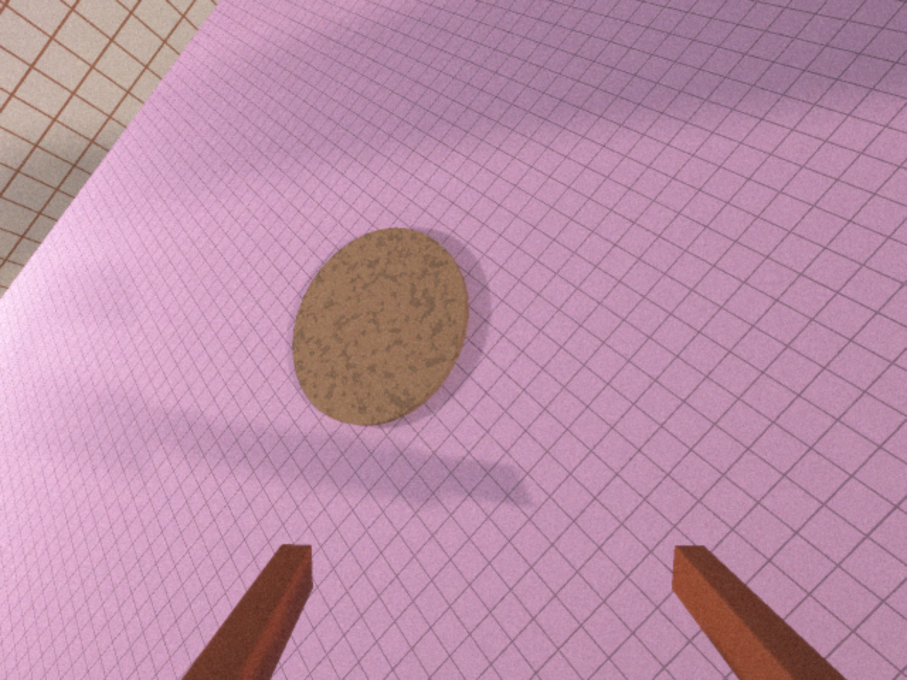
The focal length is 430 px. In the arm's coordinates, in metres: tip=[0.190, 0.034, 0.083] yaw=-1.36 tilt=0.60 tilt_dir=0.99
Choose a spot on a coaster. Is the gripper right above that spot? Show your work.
Coaster: at (380, 327)
Spot straight below the gripper: (541, 540)
Offset right in the image ≈ -0.064 m
Offset up in the image ≈ 0.079 m
Image right, in the arm's axes = (cos(yaw), sin(yaw)) = (cos(-1.36), sin(-1.36)) = (0.209, -0.978)
Image up, in the arm's axes = (-sin(yaw), cos(yaw)) = (0.978, 0.209)
Move = offset right * image right + offset up * image up = -0.064 * (0.209, -0.978) + 0.079 * (0.978, 0.209) = (0.064, 0.079) m
New position = tip + move = (0.190, 0.034) + (0.064, 0.079) = (0.254, 0.113) m
Length of the move = sqrt(0.064^2 + 0.079^2) = 0.102 m
Lined up (within 0.02 m)? 0.102 >= 0.02, so no
